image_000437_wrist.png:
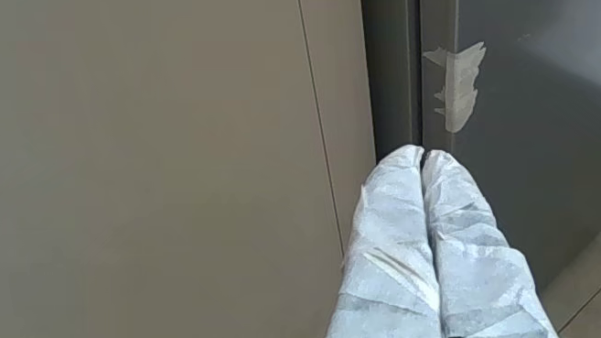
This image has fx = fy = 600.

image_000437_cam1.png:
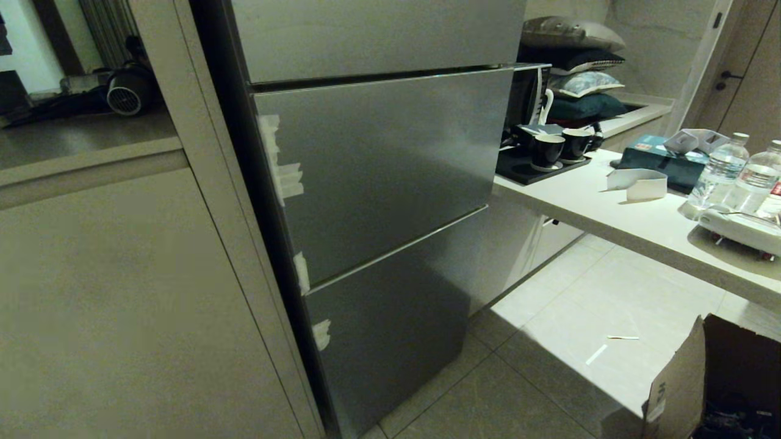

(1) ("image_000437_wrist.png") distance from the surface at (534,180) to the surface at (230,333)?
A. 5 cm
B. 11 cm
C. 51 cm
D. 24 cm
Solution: C
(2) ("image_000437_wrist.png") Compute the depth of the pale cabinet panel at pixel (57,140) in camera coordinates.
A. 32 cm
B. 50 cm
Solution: B
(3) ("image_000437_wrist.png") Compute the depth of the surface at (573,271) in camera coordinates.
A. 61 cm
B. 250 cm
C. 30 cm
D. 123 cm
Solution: D
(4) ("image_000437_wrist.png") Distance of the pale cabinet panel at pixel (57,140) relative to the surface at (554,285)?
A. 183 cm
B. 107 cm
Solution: B
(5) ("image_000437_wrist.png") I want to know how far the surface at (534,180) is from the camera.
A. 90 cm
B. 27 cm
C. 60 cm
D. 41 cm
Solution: A
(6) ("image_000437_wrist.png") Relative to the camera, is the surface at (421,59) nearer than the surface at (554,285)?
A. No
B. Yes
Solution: B
